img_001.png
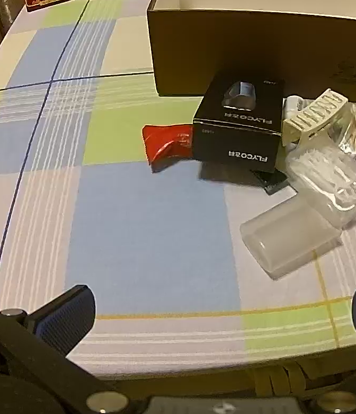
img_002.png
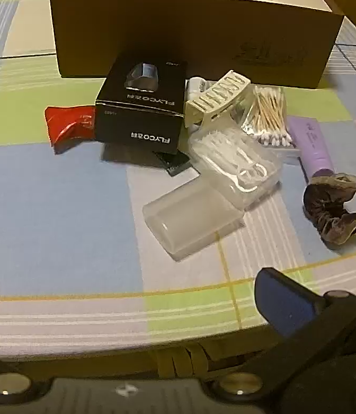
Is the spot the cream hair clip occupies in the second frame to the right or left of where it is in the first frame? left
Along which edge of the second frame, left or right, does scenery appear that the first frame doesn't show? right
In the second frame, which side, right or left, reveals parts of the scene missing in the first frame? right
